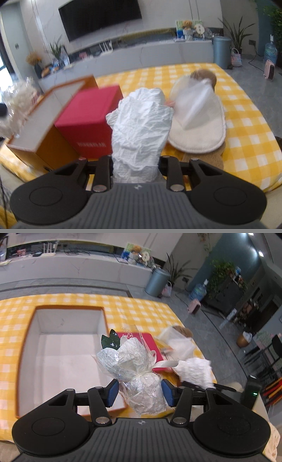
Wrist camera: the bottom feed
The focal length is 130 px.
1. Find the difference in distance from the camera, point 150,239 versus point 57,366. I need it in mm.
1097 mm.
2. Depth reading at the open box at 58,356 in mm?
327 mm.
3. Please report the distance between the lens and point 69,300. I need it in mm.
488 mm.
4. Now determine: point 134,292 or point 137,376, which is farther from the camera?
Point 134,292.
